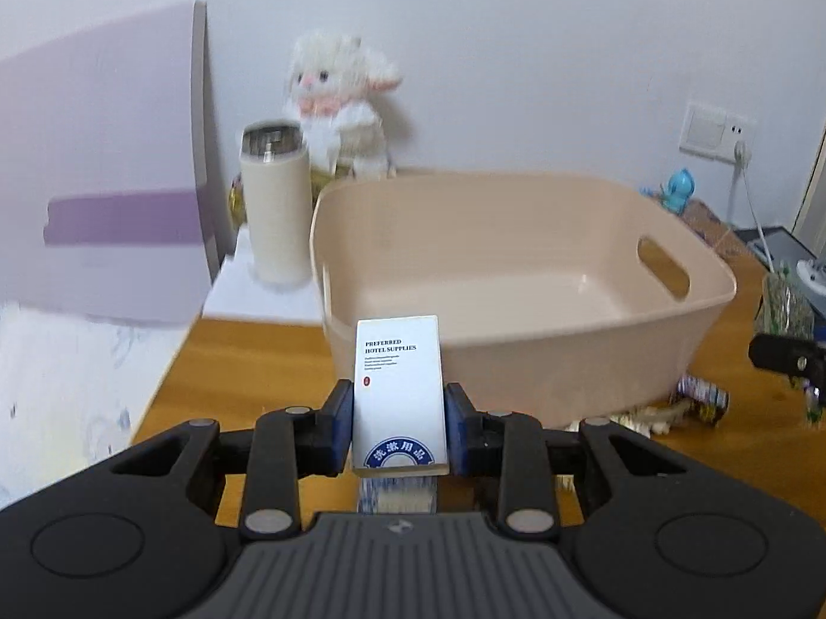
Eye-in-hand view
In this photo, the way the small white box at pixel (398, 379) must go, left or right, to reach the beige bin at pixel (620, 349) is right.
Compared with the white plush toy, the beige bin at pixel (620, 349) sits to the right in the photo.
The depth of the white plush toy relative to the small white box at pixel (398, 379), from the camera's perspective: farther.
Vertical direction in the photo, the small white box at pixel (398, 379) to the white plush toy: up.
